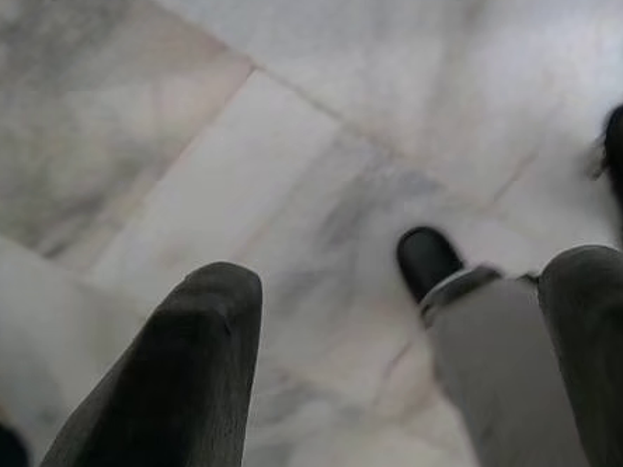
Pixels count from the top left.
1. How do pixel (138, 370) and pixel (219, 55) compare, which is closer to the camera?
pixel (138, 370)
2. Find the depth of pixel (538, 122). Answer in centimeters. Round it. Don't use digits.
fifty-nine centimetres
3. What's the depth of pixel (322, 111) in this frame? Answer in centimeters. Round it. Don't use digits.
sixty-one centimetres
